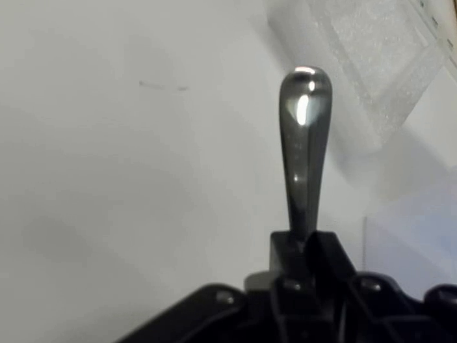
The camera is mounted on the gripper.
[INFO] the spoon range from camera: 17 centimetres
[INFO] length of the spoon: 6 centimetres
